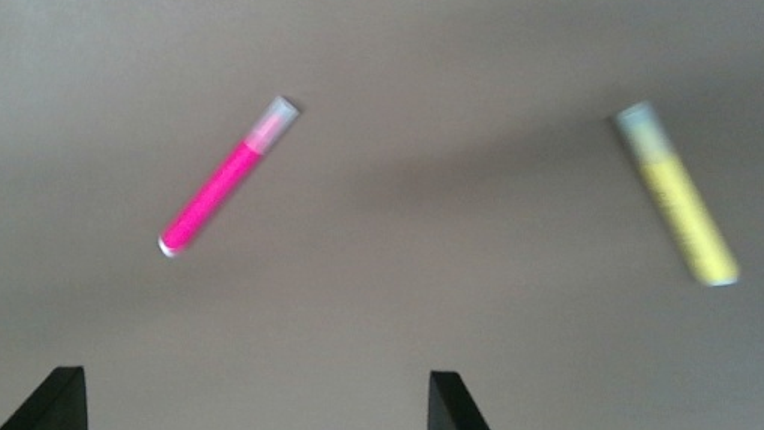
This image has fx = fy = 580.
**Question:** Tapping the magenta pen near (226, 182) on its left edge sends it which way, toward the centre or away from the centre of the image?
**Answer:** toward the centre

**Question:** From the camera's view, which side of the yellow pen near (676, 196) should you push, left or right, to slide it away from the magenta pen near (226, 182)?
**Answer:** left

**Question:** Which direction of camera yaw, right or left, would bring the yellow pen near (676, 196) closer to the middle of the image?
**Answer:** right

